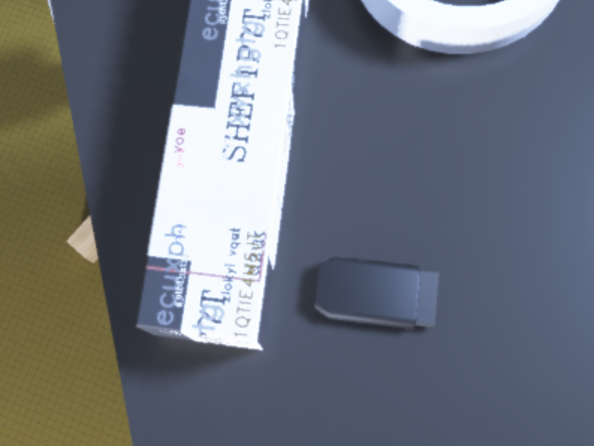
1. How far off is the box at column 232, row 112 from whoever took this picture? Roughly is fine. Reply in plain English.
It's 31 centimetres away.
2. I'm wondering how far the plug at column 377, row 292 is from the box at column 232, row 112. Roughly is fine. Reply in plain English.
About 9 centimetres.
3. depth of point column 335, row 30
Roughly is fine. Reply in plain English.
Depth: 36 centimetres.
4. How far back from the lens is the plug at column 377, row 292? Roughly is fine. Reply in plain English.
32 centimetres, roughly.
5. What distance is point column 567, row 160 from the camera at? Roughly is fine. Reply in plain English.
It's 34 centimetres away.
